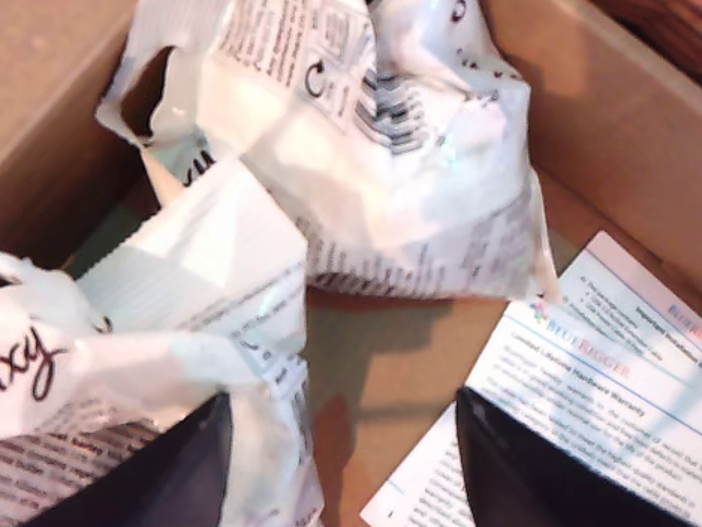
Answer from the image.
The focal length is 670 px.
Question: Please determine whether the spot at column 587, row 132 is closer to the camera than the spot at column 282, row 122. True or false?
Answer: False.

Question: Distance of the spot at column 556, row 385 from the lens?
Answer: 18.9 cm.

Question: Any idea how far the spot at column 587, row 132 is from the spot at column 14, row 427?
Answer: 14.1 cm.

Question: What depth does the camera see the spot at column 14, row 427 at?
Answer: 11.0 cm.

